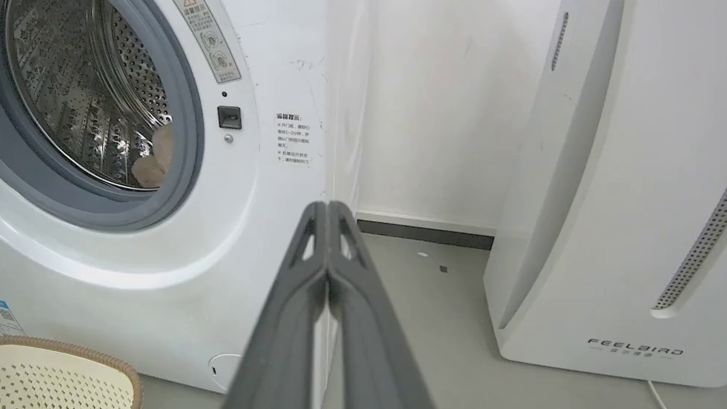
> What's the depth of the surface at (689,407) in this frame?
Its depth is about 0.645 m.
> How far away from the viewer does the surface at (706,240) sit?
Somewhere near 0.510 m.
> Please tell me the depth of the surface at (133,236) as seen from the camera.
That's 0.438 m.
